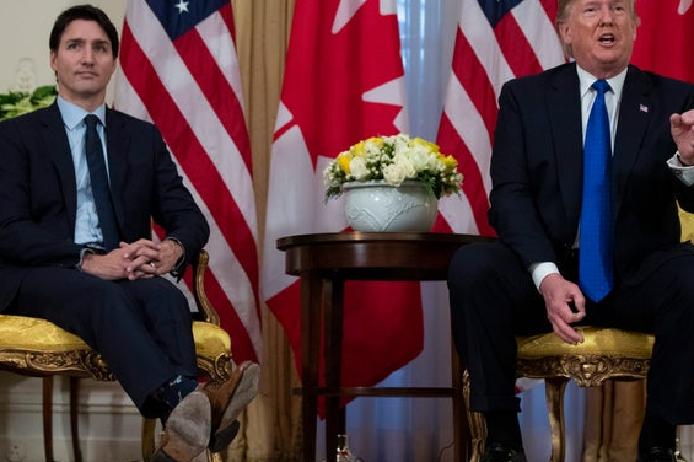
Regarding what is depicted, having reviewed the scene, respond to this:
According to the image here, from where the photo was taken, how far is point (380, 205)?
168 inches

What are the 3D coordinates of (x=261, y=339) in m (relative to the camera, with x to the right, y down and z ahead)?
(-0.34, 0.43, 4.93)

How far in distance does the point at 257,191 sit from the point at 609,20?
2.13m

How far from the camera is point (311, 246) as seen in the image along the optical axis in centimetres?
432

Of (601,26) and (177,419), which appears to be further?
(601,26)

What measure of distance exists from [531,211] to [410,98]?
2014mm

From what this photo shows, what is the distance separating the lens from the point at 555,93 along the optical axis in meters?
3.59

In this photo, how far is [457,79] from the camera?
4918mm

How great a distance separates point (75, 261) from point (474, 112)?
6.13 feet

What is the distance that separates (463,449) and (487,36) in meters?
1.67

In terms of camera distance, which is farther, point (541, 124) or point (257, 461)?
point (257, 461)

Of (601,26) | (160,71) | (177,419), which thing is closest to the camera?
(177,419)

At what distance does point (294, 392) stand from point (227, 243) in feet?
2.54

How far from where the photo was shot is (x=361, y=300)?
490 centimetres

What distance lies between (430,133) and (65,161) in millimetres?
1870

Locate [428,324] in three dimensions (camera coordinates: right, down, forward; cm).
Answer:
(34, 40, 517)

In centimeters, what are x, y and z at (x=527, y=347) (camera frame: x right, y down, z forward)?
(50, 32, 342)

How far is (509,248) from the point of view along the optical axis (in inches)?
132

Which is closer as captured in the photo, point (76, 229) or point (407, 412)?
point (76, 229)

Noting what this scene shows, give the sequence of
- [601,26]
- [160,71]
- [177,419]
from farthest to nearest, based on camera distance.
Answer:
[160,71] > [601,26] > [177,419]

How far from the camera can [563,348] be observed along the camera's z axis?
339cm

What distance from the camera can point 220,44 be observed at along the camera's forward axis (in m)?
5.04

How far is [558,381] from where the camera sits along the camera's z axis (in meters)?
3.99
